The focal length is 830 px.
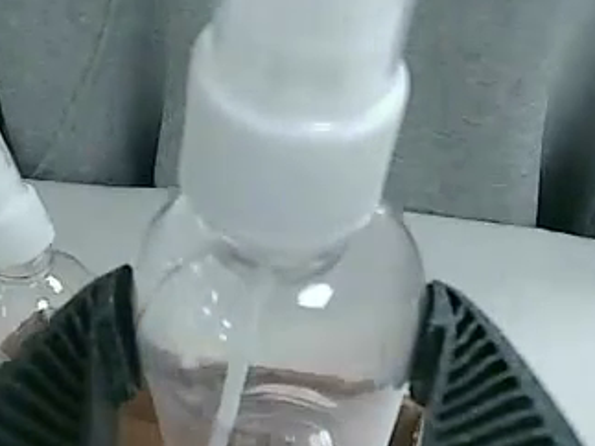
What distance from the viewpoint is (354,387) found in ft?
0.432

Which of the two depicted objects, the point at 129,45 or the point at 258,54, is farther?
the point at 129,45

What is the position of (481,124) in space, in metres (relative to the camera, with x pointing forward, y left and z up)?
(0.415, -0.091, 0.049)

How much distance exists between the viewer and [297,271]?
112 mm

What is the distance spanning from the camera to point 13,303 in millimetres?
260

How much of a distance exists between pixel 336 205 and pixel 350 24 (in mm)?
24

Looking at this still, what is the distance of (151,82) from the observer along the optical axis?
45.3 cm

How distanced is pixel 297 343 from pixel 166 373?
23 millimetres

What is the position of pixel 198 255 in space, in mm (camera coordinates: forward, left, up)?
(116, 14, -5)

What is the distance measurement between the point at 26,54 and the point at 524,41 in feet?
0.876

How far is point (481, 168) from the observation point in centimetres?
43.4

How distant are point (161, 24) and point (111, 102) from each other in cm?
6.4

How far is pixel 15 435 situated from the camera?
0.096 meters

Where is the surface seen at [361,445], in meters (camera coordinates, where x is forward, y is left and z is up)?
(0.144, -0.011, -0.038)

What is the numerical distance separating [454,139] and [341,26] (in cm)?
34.9

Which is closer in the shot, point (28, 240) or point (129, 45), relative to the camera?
point (28, 240)

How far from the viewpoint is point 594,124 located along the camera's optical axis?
41.6 cm

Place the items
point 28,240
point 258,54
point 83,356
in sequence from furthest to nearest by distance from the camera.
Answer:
point 28,240
point 83,356
point 258,54

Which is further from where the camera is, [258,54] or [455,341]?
[455,341]

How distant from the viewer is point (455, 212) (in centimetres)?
46.0

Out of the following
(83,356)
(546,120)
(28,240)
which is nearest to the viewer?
(83,356)

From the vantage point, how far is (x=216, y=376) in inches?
4.93

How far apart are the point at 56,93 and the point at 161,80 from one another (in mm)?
66
